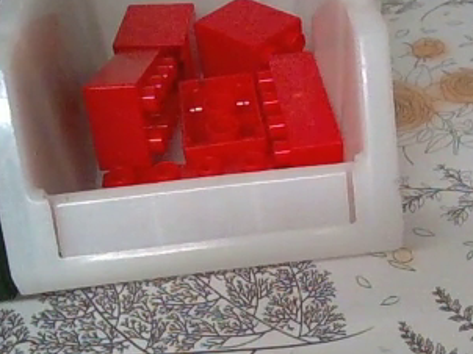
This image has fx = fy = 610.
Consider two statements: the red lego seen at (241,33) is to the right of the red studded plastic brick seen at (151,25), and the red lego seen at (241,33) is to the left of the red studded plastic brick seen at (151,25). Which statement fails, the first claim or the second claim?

The second claim.

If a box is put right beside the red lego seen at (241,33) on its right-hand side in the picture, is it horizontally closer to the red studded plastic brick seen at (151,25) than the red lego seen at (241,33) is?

No.

